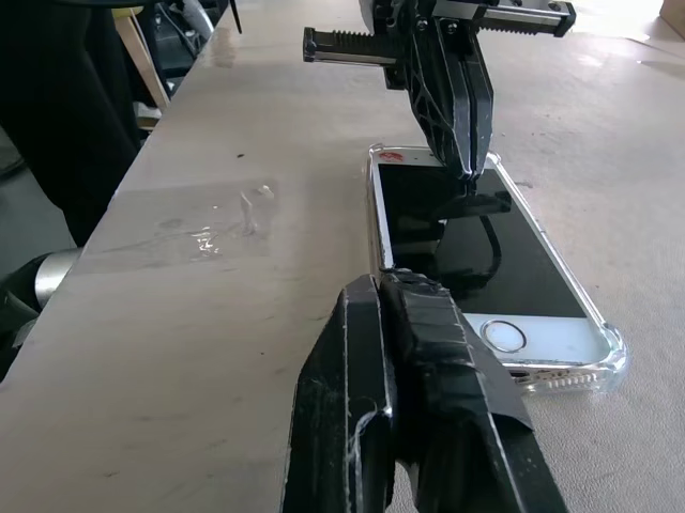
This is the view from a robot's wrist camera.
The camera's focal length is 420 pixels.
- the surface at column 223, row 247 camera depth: 15.9 centimeters
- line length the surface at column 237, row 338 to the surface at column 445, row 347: 7.7 centimeters
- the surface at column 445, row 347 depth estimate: 6.5 centimeters
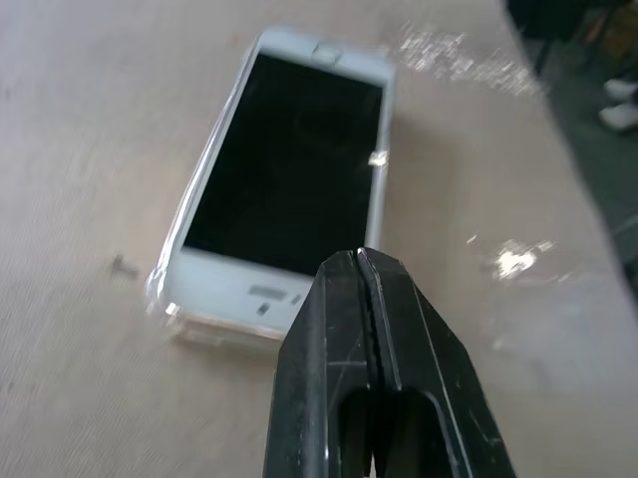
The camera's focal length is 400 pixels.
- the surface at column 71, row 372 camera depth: 9.2 centimeters
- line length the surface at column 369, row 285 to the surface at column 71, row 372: 7.4 centimeters
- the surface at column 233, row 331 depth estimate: 10.1 centimeters
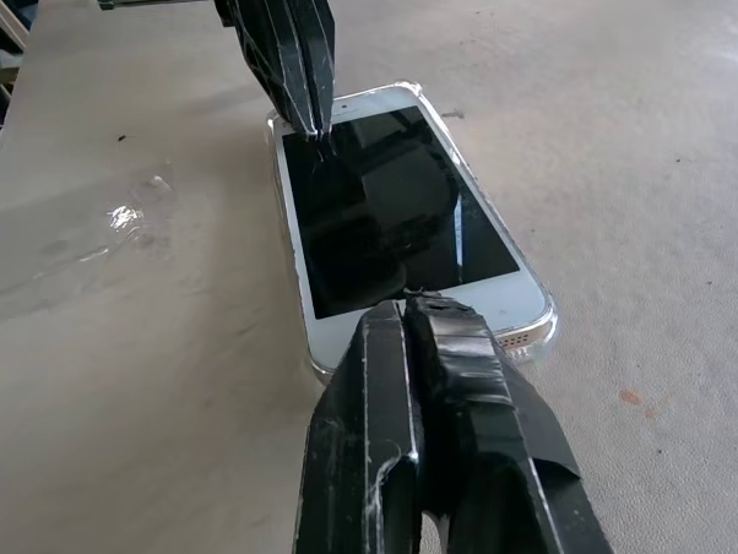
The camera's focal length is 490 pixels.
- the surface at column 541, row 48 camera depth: 20.2 centimeters
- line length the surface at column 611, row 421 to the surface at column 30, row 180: 22.5 centimeters
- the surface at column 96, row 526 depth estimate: 10.5 centimeters
